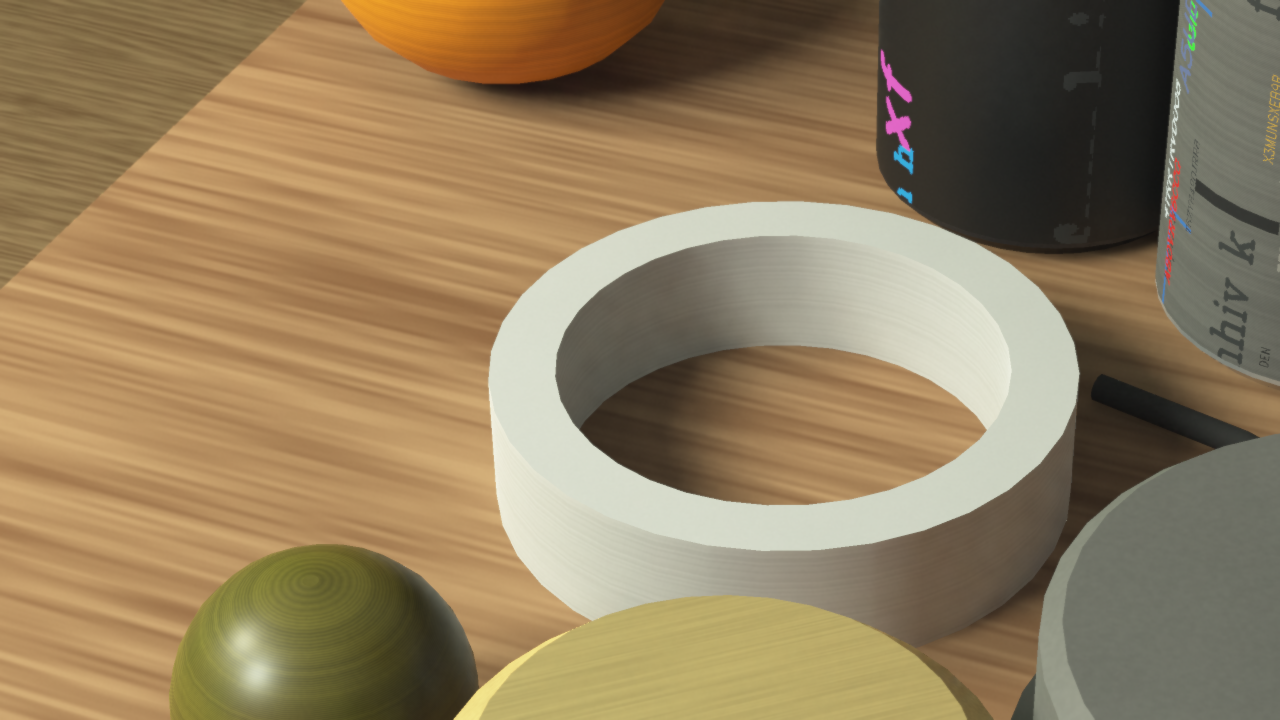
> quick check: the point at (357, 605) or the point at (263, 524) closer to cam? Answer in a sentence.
Between the point at (357, 605) and the point at (263, 524), the one closer to the camera is the point at (357, 605).
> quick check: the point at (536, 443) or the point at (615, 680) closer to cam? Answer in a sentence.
Between the point at (536, 443) and the point at (615, 680), the one closer to the camera is the point at (615, 680).
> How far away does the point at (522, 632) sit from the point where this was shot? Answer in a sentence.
The range from the camera to the point at (522, 632) is 18.6in.
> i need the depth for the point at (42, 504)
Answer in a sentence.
The z-distance from the camera to the point at (42, 504) is 19.8in.
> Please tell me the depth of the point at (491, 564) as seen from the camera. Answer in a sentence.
The distance between the lens and the point at (491, 564) is 19.2in.
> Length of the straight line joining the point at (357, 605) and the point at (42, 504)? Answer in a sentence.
The vector from the point at (357, 605) to the point at (42, 504) has a length of 4.4in.
